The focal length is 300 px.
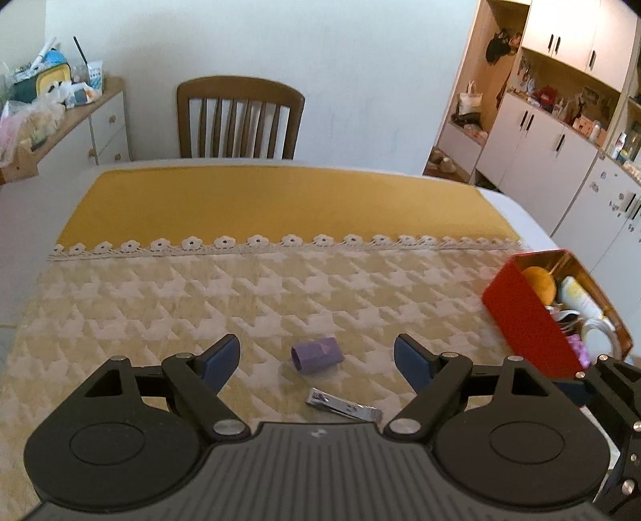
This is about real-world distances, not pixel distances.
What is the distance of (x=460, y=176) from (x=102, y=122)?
9.145 feet

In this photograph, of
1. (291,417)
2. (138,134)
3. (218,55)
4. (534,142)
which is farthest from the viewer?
(534,142)

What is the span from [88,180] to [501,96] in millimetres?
2773

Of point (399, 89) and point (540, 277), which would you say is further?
point (399, 89)

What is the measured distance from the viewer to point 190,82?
2.558ft

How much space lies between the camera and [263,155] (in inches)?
38.55

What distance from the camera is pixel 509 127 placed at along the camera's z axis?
1852 millimetres

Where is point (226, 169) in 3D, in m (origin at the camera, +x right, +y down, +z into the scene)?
(-0.129, -0.139, 0.397)

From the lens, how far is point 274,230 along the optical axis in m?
0.324

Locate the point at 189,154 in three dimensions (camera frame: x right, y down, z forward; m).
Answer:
(-0.473, -0.413, 0.977)

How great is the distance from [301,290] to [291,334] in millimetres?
48

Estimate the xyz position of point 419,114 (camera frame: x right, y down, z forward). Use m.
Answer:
(0.429, -0.644, 1.096)

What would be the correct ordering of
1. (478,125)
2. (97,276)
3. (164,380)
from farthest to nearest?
(478,125), (97,276), (164,380)

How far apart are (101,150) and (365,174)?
74.9cm

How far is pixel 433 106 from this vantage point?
3.541 feet

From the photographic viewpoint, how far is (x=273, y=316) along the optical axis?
247mm

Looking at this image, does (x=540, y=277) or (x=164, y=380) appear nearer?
(x=164, y=380)

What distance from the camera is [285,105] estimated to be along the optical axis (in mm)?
814

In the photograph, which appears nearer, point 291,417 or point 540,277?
point 291,417

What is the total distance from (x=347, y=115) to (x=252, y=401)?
1.105 metres

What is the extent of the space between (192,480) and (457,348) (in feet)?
0.868

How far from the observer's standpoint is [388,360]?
0.234m

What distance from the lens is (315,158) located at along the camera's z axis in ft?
3.799
